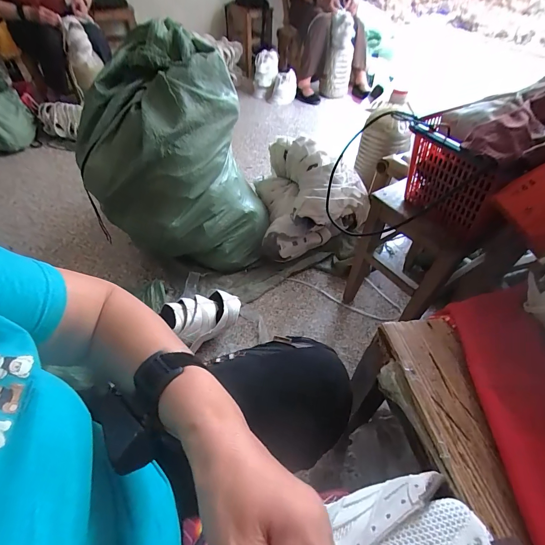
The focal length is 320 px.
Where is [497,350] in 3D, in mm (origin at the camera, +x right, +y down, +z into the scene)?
(272, 94, 386)

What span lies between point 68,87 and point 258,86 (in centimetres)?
123.1

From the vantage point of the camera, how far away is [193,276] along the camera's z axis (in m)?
1.056

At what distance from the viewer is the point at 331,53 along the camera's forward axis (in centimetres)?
206.2

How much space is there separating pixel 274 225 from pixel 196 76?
478 millimetres

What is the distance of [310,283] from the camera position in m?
1.093

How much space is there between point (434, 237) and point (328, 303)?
1.497ft

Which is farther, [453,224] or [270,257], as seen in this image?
[270,257]

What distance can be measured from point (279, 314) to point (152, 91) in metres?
0.705

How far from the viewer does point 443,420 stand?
0.338 m

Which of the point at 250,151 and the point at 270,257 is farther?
the point at 250,151

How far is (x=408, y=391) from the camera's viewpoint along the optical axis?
0.367 meters

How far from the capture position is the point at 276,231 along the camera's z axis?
1080 mm

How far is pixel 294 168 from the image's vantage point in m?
1.102

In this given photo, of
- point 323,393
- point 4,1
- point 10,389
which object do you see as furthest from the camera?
point 4,1

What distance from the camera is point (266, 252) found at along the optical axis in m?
1.076

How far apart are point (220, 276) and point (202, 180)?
0.334m

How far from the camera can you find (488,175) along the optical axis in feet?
1.607

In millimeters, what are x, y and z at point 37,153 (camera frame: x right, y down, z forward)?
(-1201, -606, 1632)

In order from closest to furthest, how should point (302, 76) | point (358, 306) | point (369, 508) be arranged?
point (369, 508)
point (358, 306)
point (302, 76)

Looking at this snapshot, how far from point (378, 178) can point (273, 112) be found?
1.467 m

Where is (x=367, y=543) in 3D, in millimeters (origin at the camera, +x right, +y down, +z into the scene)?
(74, 213, 251)

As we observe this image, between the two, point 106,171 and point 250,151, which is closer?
point 106,171
